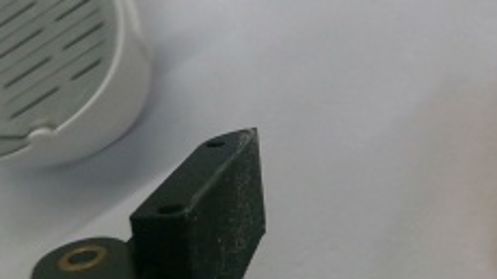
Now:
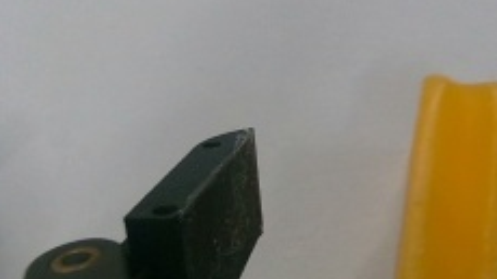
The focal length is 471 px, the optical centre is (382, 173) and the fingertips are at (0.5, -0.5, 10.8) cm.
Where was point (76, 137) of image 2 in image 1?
[265, 37]
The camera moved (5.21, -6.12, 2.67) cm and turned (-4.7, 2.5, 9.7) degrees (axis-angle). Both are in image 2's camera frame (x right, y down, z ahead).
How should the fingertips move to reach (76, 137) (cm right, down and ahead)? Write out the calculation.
Match in image 1: (265, 37)
Lens distortion: small
With the camera's turn undone = (265, 37) rotated by (4.7, -2.5, -9.7) degrees = (214, 17)
Shift in x = 214 - 76 = 138 px
Pixels from centre = 214 - 382 = -168 px
Depth = (focal length * move right - pixels from centre * move ahead) / shift = (471 * 5.21 - (-168) * 2.67) / 138 = (2453.91 - (-448.56)) / 138 = 2902.47 / 138 = 21.0 cm
Right of the camera ≈ -13.8 cm
Down from the camera ≈ -1.6 cm
Offset = (right, down, depth) - fingertips = (-13.8, -1.6, 21.0) - (0.5, -0.5, 10.8) = (-14.3, -1.1, 10.2) cm
Is that point where the fingertips would close? no
